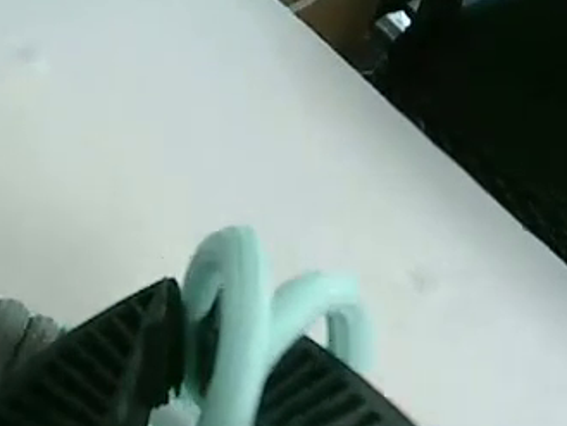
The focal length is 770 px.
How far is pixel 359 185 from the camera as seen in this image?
0.506 metres

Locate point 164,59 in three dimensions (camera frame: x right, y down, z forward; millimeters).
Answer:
(-79, -102, 507)

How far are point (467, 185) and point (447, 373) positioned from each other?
0.483ft

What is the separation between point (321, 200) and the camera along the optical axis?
0.487 m

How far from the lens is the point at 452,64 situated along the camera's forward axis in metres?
0.714

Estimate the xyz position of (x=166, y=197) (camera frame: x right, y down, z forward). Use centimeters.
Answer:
(-6.8, -0.9, 44.7)

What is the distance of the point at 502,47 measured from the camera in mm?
645

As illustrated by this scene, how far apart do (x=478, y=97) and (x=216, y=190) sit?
33.3 centimetres

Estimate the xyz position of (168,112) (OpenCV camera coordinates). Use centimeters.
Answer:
(-7.3, -6.3, 48.3)

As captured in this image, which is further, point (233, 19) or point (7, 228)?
point (233, 19)

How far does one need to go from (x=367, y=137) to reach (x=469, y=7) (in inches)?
7.97

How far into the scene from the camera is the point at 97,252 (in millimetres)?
411

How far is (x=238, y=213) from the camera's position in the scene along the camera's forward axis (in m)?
0.459

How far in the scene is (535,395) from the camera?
46.1 centimetres

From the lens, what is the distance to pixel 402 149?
1.768 ft

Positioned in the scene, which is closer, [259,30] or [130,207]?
[130,207]

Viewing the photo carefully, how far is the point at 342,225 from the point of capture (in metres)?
0.482

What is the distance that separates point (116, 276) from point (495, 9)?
15.46 inches

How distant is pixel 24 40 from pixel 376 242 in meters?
0.253

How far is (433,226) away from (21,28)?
0.292 m

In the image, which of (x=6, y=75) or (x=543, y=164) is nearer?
(x=6, y=75)
